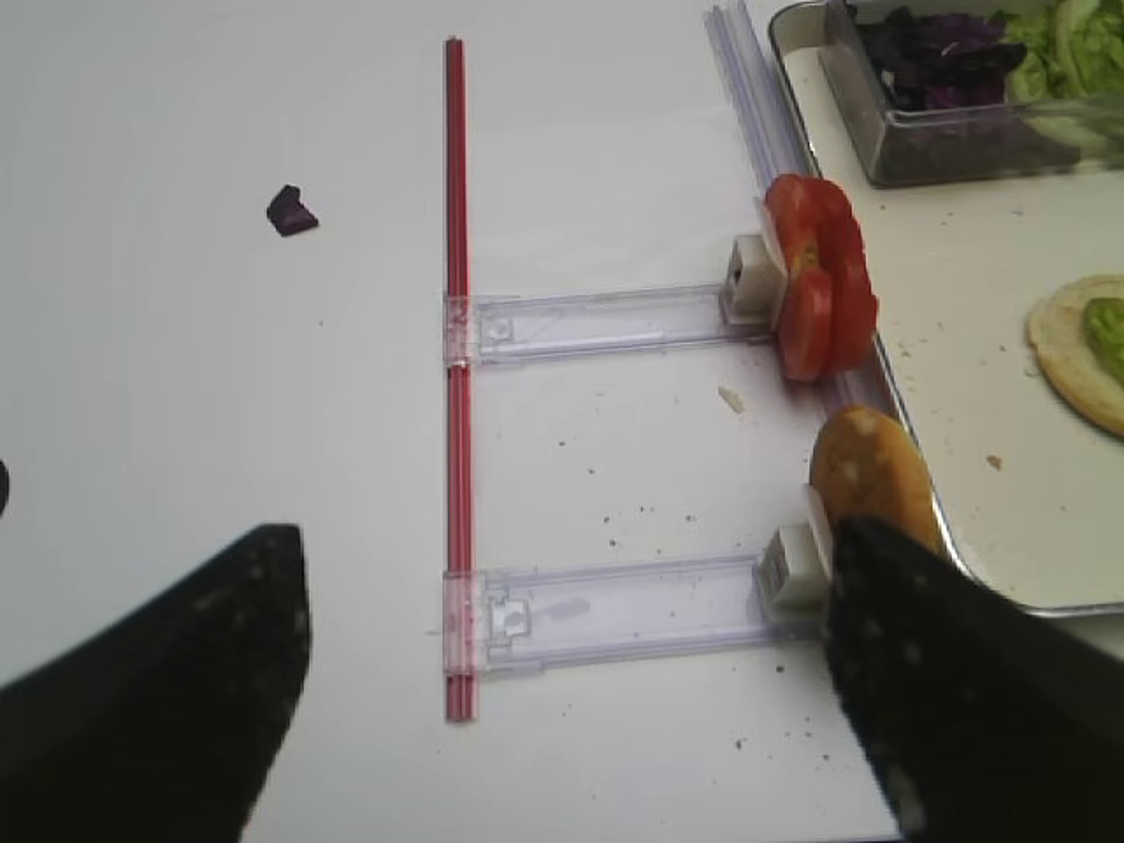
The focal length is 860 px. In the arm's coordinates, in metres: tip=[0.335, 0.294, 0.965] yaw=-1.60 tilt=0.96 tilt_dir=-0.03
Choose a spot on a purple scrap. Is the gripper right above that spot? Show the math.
Purple scrap: pixel (294, 211)
Where the gripper would land: (562, 799)
Offset right in the picture: about -0.139 m
Offset up in the picture: about 0.285 m
Picture right, in the arm's axes = (cos(yaw), sin(yaw)) = (cos(-1.60), sin(-1.60)) = (-0.029, -1.000)
Picture up, in the arm's axes = (-sin(yaw), cos(yaw)) = (1.000, -0.029)
Move = offset right * picture right + offset up * picture up = -0.139 * (-0.029, -1.000) + 0.285 * (1.000, -0.029) = (0.289, 0.131) m
New position = tip + move = (0.335, 0.294) + (0.289, 0.131) = (0.624, 0.425) m
Distance to move = sqrt(0.289^2 + 0.131^2) = 0.317 m
Lined up (within 0.02 m)? 0.317 >= 0.02, so no
